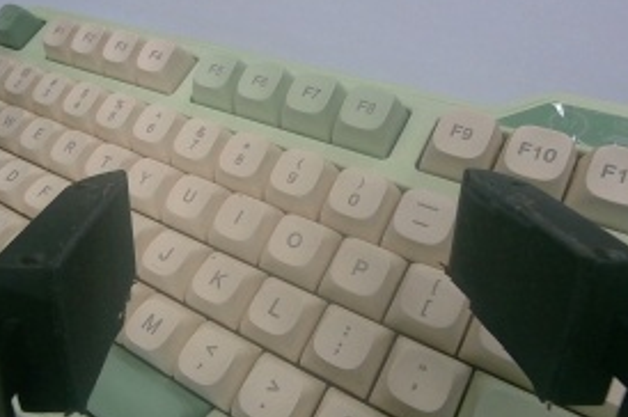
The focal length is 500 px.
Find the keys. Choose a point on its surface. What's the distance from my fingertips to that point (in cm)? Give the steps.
Where the fingertips would meet: at (297, 235), depth ≈ 11.2 cm
Keys: at (289, 241), depth ≈ 13.7 cm
Ahead = object depth − fingertip depth = 13.7 − 11.2 = 2.5 cm
Right of the fingertips ≈ 0.0 cm
Down from the fingertips ≈ 0.3 cm
Total distance = √(ahead² + right² + down²) = √(2.5² + 0.0² + 0.3²) = 2.5 cm
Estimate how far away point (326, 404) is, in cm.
11.3
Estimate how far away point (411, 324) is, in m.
0.119
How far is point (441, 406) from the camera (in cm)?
10.6
